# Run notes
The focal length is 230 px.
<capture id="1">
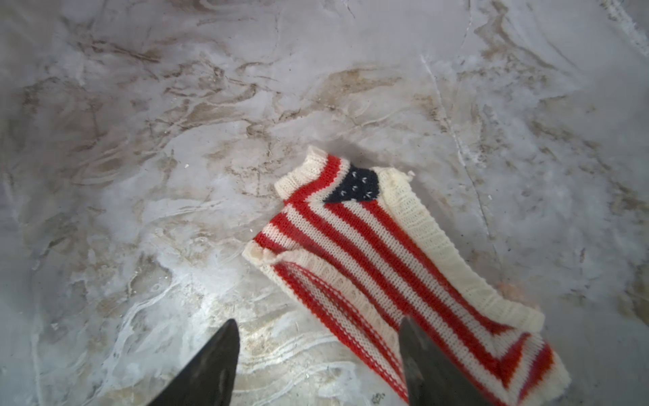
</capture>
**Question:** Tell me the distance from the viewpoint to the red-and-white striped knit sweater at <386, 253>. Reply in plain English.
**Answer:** The distance between the lens and the red-and-white striped knit sweater at <386, 253> is 15.2cm.

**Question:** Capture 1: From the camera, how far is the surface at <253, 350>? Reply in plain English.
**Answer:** The range from the camera to the surface at <253, 350> is 16.1cm.

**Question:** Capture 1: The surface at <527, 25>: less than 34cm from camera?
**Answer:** yes

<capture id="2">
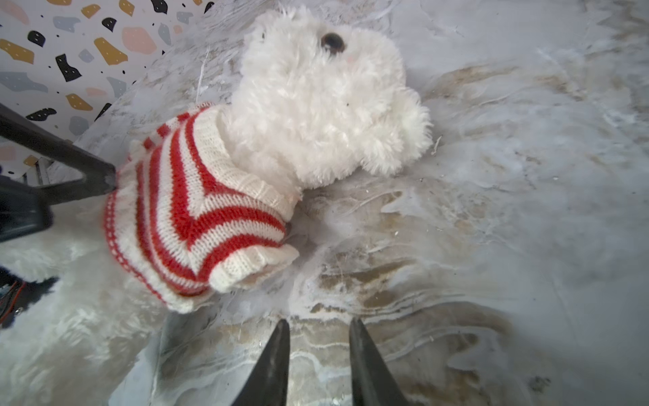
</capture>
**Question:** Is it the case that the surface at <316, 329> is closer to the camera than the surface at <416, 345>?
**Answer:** no

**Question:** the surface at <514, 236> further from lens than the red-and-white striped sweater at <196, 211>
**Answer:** yes

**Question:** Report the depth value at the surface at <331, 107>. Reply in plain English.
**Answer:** The distance between the lens and the surface at <331, 107> is 13.7cm.

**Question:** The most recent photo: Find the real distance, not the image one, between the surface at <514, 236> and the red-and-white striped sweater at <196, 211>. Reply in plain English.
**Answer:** The direct distance between the surface at <514, 236> and the red-and-white striped sweater at <196, 211> works out to 18.3cm.

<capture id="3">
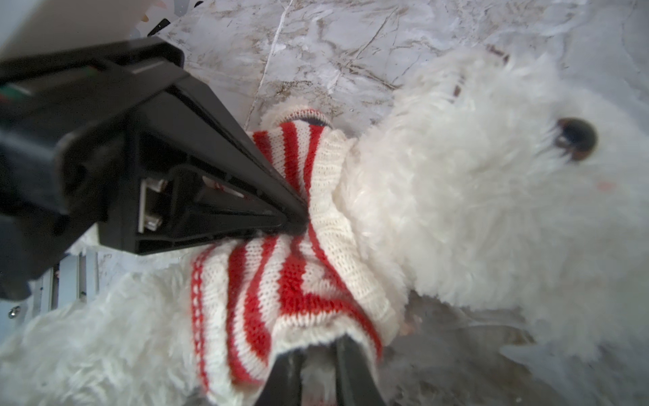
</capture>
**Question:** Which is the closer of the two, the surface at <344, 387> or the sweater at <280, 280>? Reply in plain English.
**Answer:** Out of the surface at <344, 387> and the sweater at <280, 280>, closest to the camera is the surface at <344, 387>.

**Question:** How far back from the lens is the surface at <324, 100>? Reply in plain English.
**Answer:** The surface at <324, 100> appears at a camera distance of 23.6cm.

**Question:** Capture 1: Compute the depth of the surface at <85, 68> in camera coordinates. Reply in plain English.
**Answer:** In camera coordinates, the surface at <85, 68> has a depth of 21.5cm.

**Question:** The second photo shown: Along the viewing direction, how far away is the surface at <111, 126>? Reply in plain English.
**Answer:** Measured from the camera, the surface at <111, 126> is 43.0cm away.

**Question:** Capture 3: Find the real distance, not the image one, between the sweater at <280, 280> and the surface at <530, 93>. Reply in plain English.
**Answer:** The surface at <530, 93> lies at a distance from the sweater at <280, 280> of about 11.3cm.

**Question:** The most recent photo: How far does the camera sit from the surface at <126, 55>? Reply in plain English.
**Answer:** The estimated depth of the surface at <126, 55> from the camera is 8.9cm.

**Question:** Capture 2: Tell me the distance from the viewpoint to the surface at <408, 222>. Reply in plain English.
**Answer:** The z-distance from the camera to the surface at <408, 222> is 16.3cm.

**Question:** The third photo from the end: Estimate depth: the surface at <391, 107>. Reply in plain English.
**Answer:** The distance from the camera to the surface at <391, 107> comes out to 17.4cm.

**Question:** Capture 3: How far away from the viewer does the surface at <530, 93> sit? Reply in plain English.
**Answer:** The scene depth at the surface at <530, 93> is 8.3cm.

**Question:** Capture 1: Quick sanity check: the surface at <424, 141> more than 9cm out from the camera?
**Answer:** yes

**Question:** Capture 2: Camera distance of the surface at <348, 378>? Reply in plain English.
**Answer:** The camera sees the surface at <348, 378> at a depth of 13.5cm.

